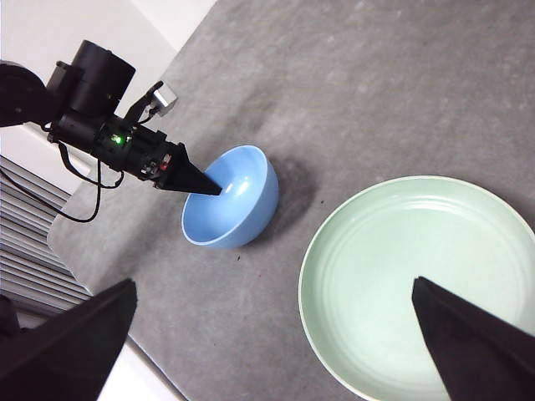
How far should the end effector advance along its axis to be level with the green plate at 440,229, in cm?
21 cm along the approach axis.
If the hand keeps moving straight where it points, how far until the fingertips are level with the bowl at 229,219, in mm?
The bowl at 229,219 is 335 mm ahead.
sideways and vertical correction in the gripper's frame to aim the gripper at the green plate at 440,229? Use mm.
It's 151 mm to the right and 77 mm down.
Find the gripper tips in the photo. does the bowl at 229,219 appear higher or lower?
The bowl at 229,219 is higher in the photo.
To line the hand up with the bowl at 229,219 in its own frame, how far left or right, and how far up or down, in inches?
The sideways and vertical offset from the gripper's axis to the bowl at 229,219 is 2 in to the left and 5 in down.
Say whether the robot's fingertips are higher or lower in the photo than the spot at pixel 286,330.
The robot's fingertips are higher in the photo.
